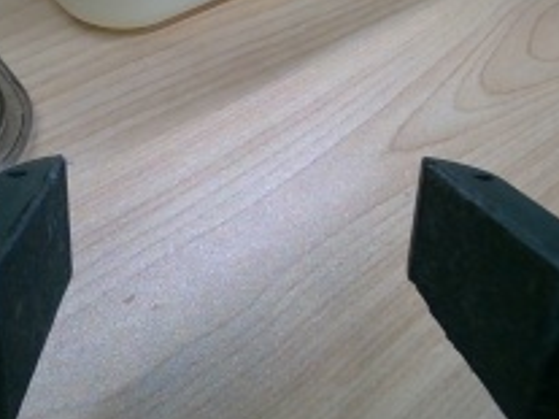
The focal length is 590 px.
Operator: I'd like the distance from the camera to point [95, 241]. Answer in inches. Digits only.
Robot: 5.5
Operator: Can you tell if point [14, 385] is closer to the camera than point [357, 68]? (yes/no)
Robot: Yes
Operator: Depth estimate for point [149, 301], please. Answer in inches. Digits only.
Robot: 5.3
Operator: How far back from the lens is point [498, 290] (inches)? Digits only.
Robot: 3.3
Operator: What's the depth of point [149, 155] in this frame (inches)? Digits only.
Robot: 6.2
